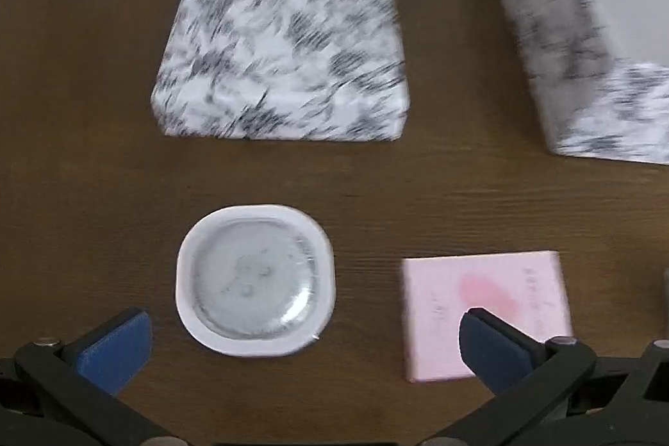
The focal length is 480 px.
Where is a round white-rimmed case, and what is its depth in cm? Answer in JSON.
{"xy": [255, 279], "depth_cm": 23.1}
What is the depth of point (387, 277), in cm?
26.6
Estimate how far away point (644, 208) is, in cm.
28.5
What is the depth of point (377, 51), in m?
0.297
